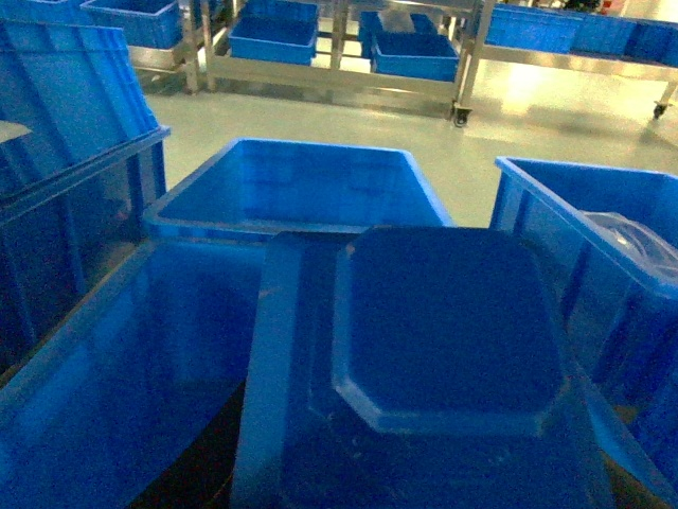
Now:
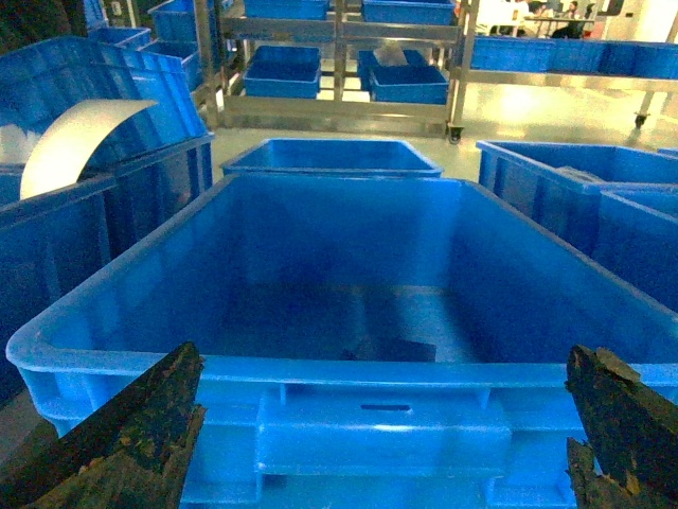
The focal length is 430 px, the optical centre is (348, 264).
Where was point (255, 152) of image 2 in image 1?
[214, 167]
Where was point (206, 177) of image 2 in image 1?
[156, 187]
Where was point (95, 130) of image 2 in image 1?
out of view
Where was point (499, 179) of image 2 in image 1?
[522, 216]
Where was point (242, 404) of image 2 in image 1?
out of view
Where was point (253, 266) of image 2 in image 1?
[187, 360]
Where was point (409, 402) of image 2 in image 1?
out of view
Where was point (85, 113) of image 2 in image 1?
out of view
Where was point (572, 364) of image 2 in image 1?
on the gripper
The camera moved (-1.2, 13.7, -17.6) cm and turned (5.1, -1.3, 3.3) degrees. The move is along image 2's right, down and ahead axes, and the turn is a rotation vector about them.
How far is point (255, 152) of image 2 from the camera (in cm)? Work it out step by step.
Match in image 1: (214, 167)
Lens distortion: small
Without the rotation = (214, 167) rotated by (-5.1, 1.3, -3.3) degrees = (222, 214)
Parallax in y = 214 - 152 = 62 px
Pixels from centre = 214 - 264 = -50 px
Depth = (focal length · move down - pixels from centre · move ahead) / parallax = (430 · 13.7 - (-50) · (-17.6)) / 62 = (5891 - 880) / 62 = 5011 / 62 = 80.8 cm
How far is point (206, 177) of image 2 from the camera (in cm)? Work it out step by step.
Match in image 1: (156, 187)
Lens distortion: small
Without the rotation = (156, 187) rotated by (-5.1, 1.3, -3.3) degrees = (167, 237)
Parallax in y = 237 - 177 = 60 px
Pixels from centre = 237 - 264 = -27 px
Depth = (focal length · move down - pixels from centre · move ahead) / parallax = (430 · 13.7 - (-27) · (-17.6)) / 60 = (5891 - 475.2) / 60 = 5415.8 / 60 = 90.3 cm
